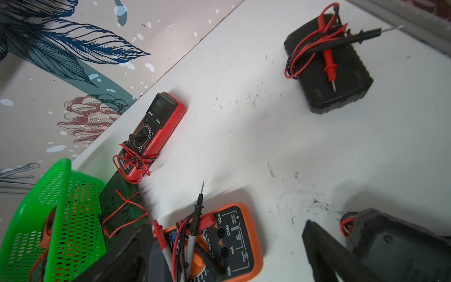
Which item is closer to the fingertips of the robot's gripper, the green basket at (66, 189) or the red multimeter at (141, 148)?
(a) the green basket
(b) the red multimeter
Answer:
b
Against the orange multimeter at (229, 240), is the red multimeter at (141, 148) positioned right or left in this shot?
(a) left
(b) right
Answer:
a
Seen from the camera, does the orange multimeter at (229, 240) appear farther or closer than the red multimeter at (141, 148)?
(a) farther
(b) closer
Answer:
b
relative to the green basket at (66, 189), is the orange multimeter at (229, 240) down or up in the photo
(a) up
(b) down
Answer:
b
